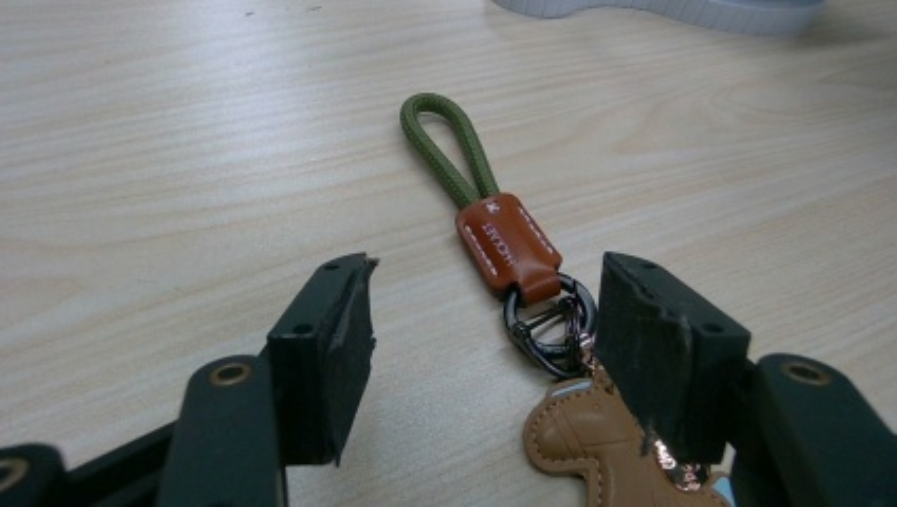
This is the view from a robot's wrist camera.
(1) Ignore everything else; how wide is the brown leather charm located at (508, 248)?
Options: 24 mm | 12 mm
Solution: 24 mm
